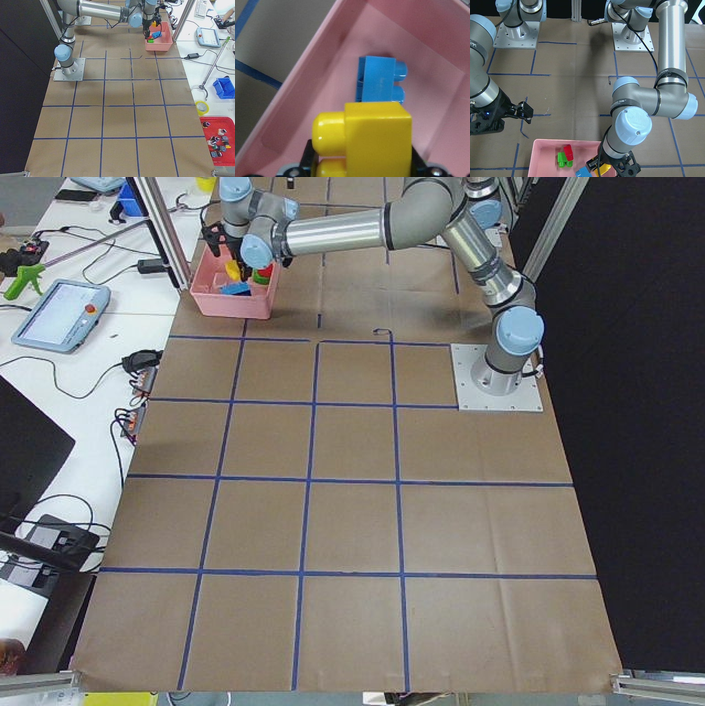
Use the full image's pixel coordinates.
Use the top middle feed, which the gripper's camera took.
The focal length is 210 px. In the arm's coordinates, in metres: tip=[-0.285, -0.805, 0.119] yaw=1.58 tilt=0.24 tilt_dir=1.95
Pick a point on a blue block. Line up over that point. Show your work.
Blue block: at (379, 78)
Where the gripper would land: (361, 148)
Gap right in the picture ≈ 0.049 m
Gap up in the picture ≈ 0.048 m
Picture right, in the arm's axes = (cos(yaw), sin(yaw)) = (cos(1.58), sin(1.58)) = (-0.009, 1.000)
Picture up, in the arm's axes = (-sin(yaw), cos(yaw)) = (-1.000, -0.009)
Move = gap right · picture right + gap up · picture up = 0.049 · (-0.009, 1.000) + 0.048 · (-1.000, -0.009) = (-0.048, 0.049) m
Goal = tip + move = (-0.285, -0.805) + (-0.048, 0.049) = (-0.333, -0.756) m
Distance to move = √((-0.048)² + 0.049²) = 0.069 m
Lined up before the move (within 0.02 m)? 0.069 ≥ 0.02, so no
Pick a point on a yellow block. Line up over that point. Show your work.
Yellow block: at (372, 142)
Where the gripper would land: (361, 148)
Gap right in the picture ≈ -0.005 m, after correcting for the viewing angle (in raw pixels, the point is right of the landing spot)
Gap up in the picture ≈ 0.018 m
Picture right, in the arm's axes = (cos(yaw), sin(yaw)) = (cos(1.58), sin(1.58)) = (-0.009, 1.000)
Picture up, in the arm's axes = (-sin(yaw), cos(yaw)) = (-1.000, -0.009)
Move = gap right · picture right + gap up · picture up = -0.005 · (-0.009, 1.000) + 0.018 · (-1.000, -0.009) = (-0.018, -0.005) m
Goal = tip + move = (-0.285, -0.805) + (-0.018, -0.005) = (-0.303, -0.810) m
Distance to move = √((-0.018)² + (-0.005)²) = 0.019 m
Lined up before the move (within 0.02 m)? 0.019 < 0.02, so yes
